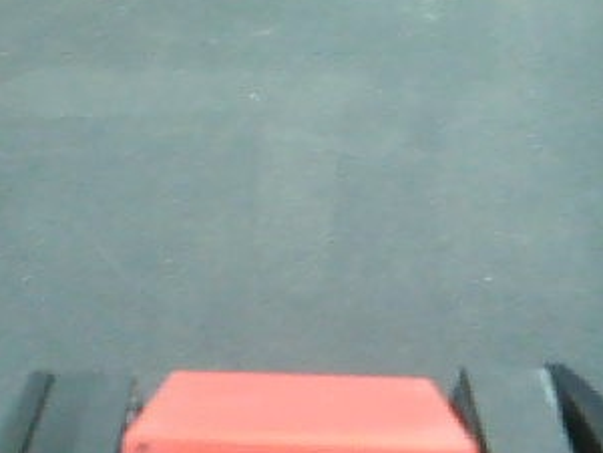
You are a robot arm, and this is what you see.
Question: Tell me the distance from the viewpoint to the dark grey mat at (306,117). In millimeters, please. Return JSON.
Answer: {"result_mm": 687}

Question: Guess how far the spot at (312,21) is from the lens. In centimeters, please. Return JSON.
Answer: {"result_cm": 80}

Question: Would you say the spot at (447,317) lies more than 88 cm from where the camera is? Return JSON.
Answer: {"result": false}

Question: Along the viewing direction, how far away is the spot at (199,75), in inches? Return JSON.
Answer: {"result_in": 29}

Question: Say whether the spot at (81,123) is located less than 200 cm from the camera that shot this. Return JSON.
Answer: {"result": true}

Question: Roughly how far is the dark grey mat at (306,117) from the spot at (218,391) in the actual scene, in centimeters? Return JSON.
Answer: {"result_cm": 59}

